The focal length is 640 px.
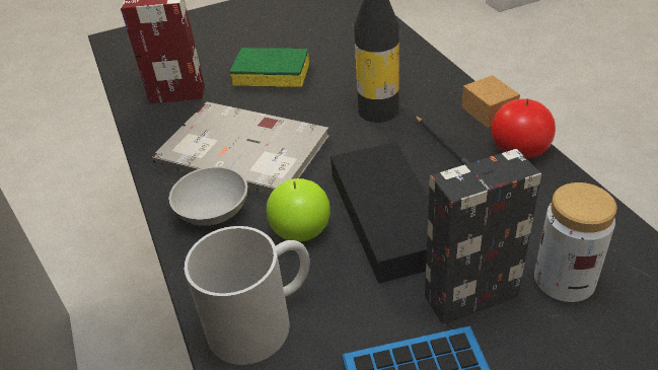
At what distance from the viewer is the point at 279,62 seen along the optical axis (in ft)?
3.30

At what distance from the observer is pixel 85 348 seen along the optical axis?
1.51 meters

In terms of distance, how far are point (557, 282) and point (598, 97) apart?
167.0 centimetres

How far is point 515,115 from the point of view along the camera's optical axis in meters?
0.79

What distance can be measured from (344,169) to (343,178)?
0.02 m

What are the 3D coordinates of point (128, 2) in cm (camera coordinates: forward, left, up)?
(90.0, 28.5, 26.0)

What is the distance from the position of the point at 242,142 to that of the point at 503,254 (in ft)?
1.35

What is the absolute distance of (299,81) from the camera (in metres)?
0.99

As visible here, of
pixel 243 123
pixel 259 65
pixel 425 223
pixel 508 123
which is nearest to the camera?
pixel 425 223

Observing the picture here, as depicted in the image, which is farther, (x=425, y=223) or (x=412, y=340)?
(x=425, y=223)

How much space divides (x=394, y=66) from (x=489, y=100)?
138 mm

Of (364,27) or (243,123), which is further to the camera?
(243,123)

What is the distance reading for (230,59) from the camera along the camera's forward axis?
108.2 cm

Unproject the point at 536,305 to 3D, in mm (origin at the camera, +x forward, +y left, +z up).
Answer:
(659, -214, -124)

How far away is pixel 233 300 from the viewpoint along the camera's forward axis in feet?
1.86

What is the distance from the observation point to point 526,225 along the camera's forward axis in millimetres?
595

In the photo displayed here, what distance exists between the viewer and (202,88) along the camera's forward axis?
100.1cm
